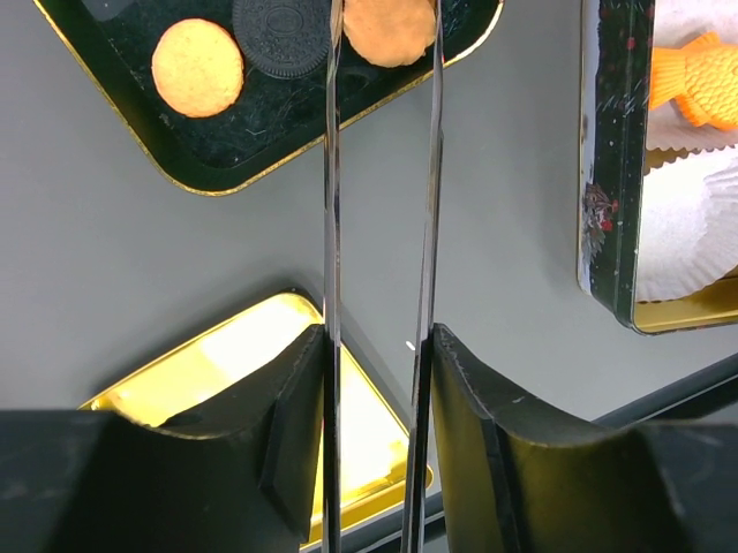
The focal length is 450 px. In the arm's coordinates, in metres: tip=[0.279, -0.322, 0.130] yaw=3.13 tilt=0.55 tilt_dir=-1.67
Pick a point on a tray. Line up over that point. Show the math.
Tray: pixel (213, 156)
Spot straight below the gripper: (369, 247)
Offset right in the picture ~ -0.080 m
Offset up in the picture ~ 0.052 m
Picture right, in the arm's axes = (cos(yaw), sin(yaw)) = (cos(3.13), sin(3.13)) = (-1.000, 0.012)
Picture up, in the arm's axes = (-sin(yaw), cos(yaw)) = (-0.012, -1.000)
Move = offset right * picture right + offset up * picture up = -0.080 * (-1.000, 0.012) + 0.052 * (-0.012, -1.000) = (0.079, -0.053) m
Goal = tip + move = (0.279, -0.322) + (0.079, -0.053) = (0.358, -0.375) m
Distance to move = sqrt(0.079**2 + (-0.053)**2) = 0.095 m
Already lined up (within 0.02 m)? 0.095 >= 0.02, so no
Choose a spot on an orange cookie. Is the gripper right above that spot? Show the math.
Orange cookie: pixel (196, 60)
Spot straight below the gripper: (369, 247)
Offset right in the picture ~ -0.079 m
Offset up in the picture ~ 0.096 m
Picture right, in the arm's axes = (cos(yaw), sin(yaw)) = (cos(3.13), sin(3.13)) = (-1.000, 0.012)
Picture up, in the arm's axes = (-sin(yaw), cos(yaw)) = (-0.012, -1.000)
Move = offset right * picture right + offset up * picture up = -0.079 * (-1.000, 0.012) + 0.096 * (-0.012, -1.000) = (0.078, -0.097) m
Goal = tip + move = (0.279, -0.322) + (0.078, -0.097) = (0.357, -0.419) m
Distance to move = sqrt(0.078**2 + (-0.097)**2) = 0.124 m
Lined up (within 0.02 m)? 0.124 >= 0.02, so no
